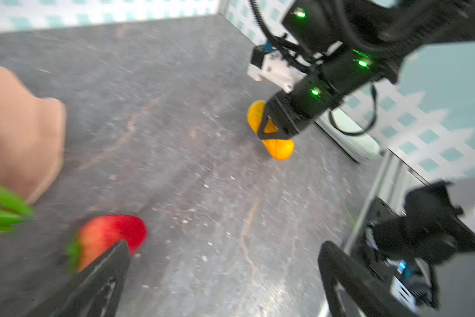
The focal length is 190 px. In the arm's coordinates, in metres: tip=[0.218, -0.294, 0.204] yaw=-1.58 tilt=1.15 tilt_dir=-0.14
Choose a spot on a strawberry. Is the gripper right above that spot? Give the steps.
Strawberry: pixel (106, 230)
Spot straight below the gripper: (175, 284)
Offset right in the image ~ -0.087 m
Offset up in the image ~ 0.044 m
Image right, in the arm's axes = (cos(yaw), sin(yaw)) = (cos(-1.58), sin(-1.58)) = (-0.009, -1.000)
Image up, in the arm's axes = (-sin(yaw), cos(yaw)) = (1.000, -0.009)
Move = offset right * image right + offset up * image up = -0.087 * (-0.009, -1.000) + 0.044 * (1.000, -0.009) = (0.045, 0.087) m
New position = tip + move = (0.218, -0.294) + (0.045, 0.087) = (0.263, -0.207) m
Distance to move = sqrt(0.045**2 + 0.087**2) = 0.098 m
Lined up (within 0.02 m)? 0.098 >= 0.02, so no
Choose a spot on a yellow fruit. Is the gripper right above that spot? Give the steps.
Yellow fruit: pixel (280, 148)
Spot straight below the gripper: (175, 284)
Offset right in the image ~ 0.160 m
Offset up in the image ~ 0.195 m
Image right, in the arm's axes = (cos(yaw), sin(yaw)) = (cos(-1.58), sin(-1.58)) = (-0.009, -1.000)
Image up, in the arm's axes = (-sin(yaw), cos(yaw)) = (1.000, -0.009)
Move = offset right * image right + offset up * image up = 0.160 * (-0.009, -1.000) + 0.195 * (1.000, -0.009) = (0.194, -0.162) m
New position = tip + move = (0.218, -0.294) + (0.194, -0.162) = (0.412, -0.456) m
Distance to move = sqrt(0.194**2 + (-0.162)**2) = 0.253 m
Lined up (within 0.02 m)? 0.253 >= 0.02, so no
